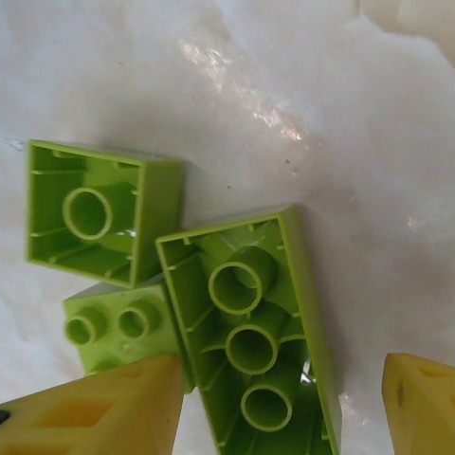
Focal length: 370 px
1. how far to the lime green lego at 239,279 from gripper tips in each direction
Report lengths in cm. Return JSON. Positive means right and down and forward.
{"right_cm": -1.2, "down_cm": -1.8, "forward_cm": 1.5}
